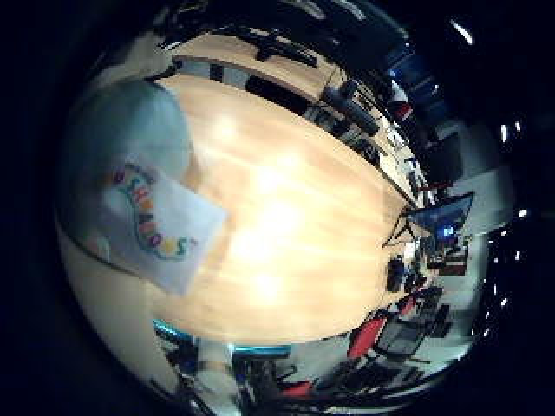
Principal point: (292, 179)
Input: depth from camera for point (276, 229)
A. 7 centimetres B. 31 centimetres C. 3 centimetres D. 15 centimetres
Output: B. 31 centimetres
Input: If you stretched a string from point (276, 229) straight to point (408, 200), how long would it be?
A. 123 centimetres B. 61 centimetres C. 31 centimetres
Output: A. 123 centimetres
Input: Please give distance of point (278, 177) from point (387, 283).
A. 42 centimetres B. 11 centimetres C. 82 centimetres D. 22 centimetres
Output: C. 82 centimetres
